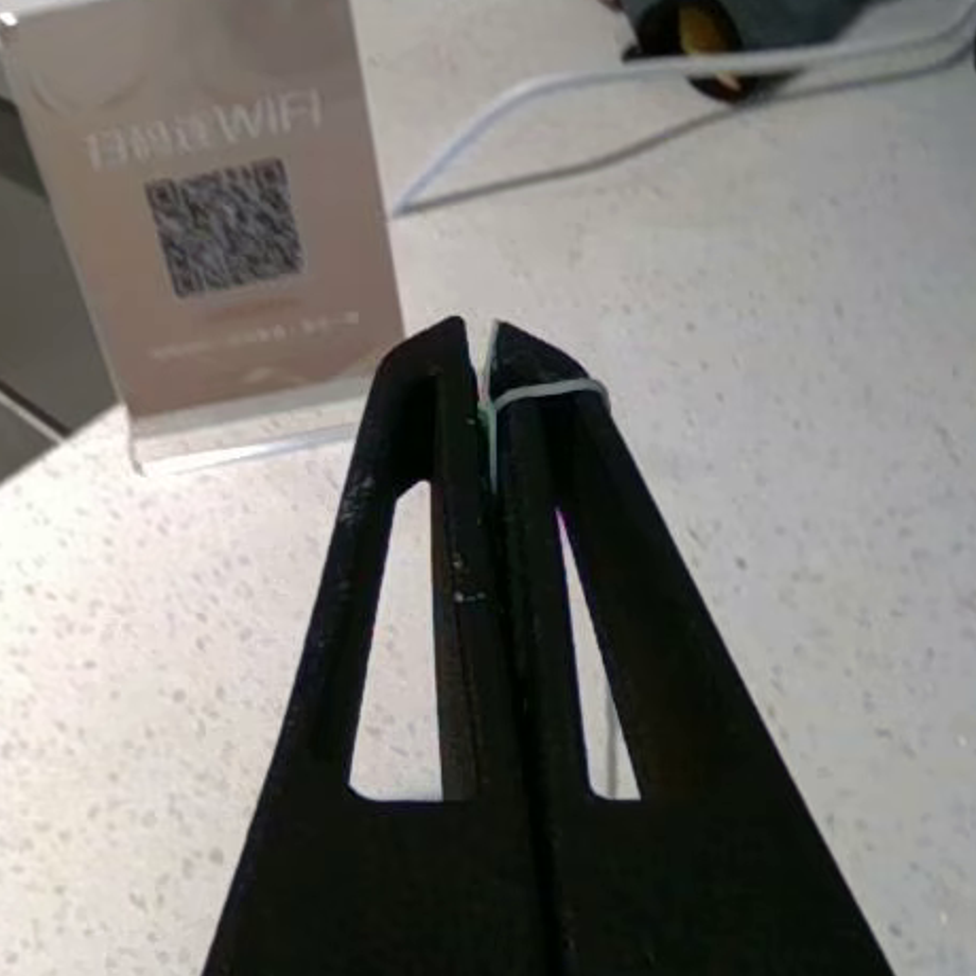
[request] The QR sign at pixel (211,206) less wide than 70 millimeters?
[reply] Yes.
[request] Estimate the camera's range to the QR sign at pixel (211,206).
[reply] 40.9 centimeters.
